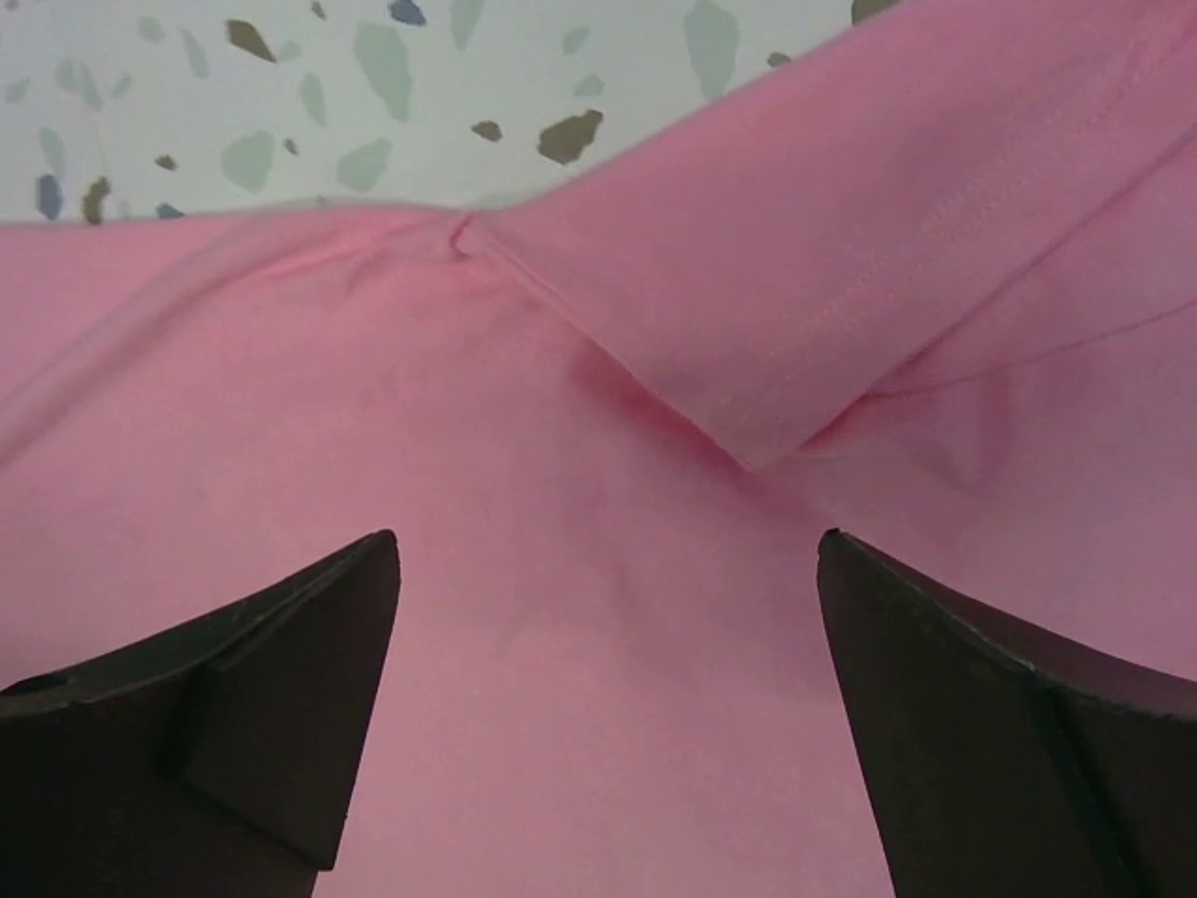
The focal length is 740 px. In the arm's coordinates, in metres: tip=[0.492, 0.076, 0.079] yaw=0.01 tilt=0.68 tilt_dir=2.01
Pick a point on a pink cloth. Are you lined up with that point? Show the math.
Pink cloth: at (879, 300)
Spot straight below the gripper: (684, 465)
Error right in the image ≈ 0.048 m
Error up in the image ≈ 0.048 m
Image right, in the arm's axes = (cos(yaw), sin(yaw)) = (cos(0.01), sin(0.01)) = (1.000, 0.010)
Image up, in the arm's axes = (-sin(yaw), cos(yaw)) = (-0.010, 1.000)
Move = error right × image right + error up × image up = 0.048 × (1.000, 0.010) + 0.048 × (-0.010, 1.000) = (0.048, 0.048) m
Goal = tip + move = (0.492, 0.076) + (0.048, 0.048) = (0.540, 0.124) m
Length of the move = √(0.048² + 0.048²) = 0.068 m
Lined up (within 0.02 m)? 0.068 ≥ 0.02, so no
